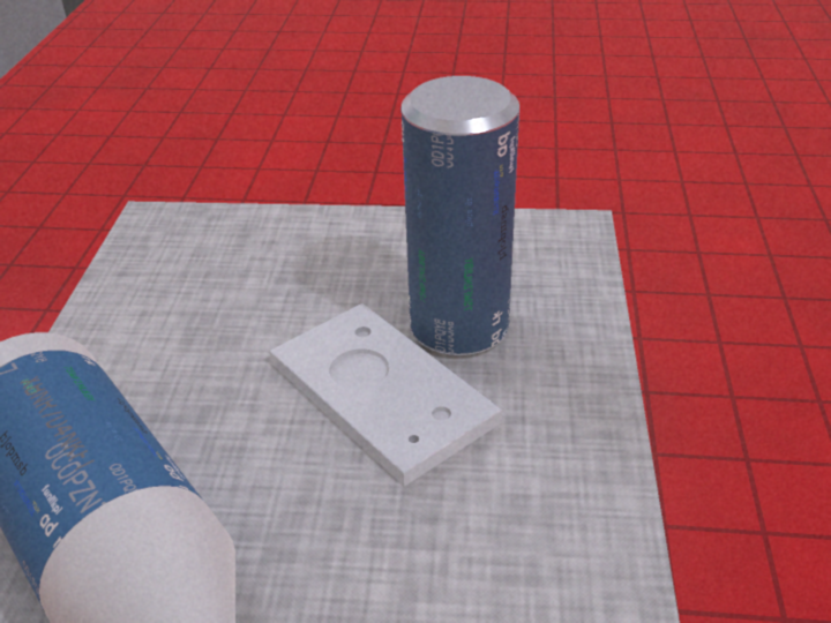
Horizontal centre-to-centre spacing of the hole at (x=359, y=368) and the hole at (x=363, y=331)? 2.8 cm.
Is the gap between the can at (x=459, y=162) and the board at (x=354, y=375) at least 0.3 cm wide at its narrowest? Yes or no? Yes.
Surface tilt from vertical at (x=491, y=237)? 0°.
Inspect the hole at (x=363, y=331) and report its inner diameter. 0.9 cm.
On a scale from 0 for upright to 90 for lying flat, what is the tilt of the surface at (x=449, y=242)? 0°.
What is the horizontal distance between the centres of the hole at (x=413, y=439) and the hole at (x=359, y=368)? 5.6 cm.
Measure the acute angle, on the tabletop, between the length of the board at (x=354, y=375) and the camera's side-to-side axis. 50°.
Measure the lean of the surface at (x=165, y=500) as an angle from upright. 60°.
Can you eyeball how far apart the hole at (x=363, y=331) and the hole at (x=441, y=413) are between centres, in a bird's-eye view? 7.3 cm.
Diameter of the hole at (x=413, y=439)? 0.5 cm.
